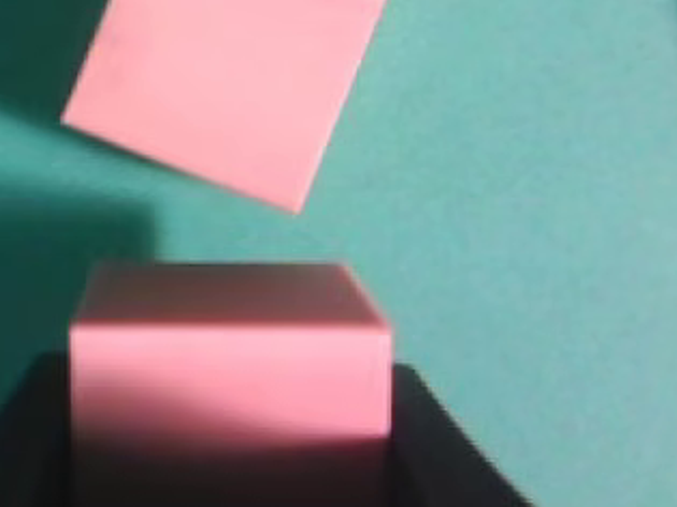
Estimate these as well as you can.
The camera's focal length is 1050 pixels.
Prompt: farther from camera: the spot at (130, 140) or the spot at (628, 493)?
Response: The spot at (628, 493), it's more distant.

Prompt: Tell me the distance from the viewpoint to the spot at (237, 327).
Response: The camera is 9.7 centimetres from the spot at (237, 327).

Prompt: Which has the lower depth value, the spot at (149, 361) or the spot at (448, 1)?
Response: The spot at (149, 361), I think.

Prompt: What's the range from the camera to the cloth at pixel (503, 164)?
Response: Maybe 15.9 centimetres.

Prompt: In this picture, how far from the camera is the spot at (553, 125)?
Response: Around 16.0 centimetres.

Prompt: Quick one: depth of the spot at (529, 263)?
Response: Close to 16.2 centimetres.

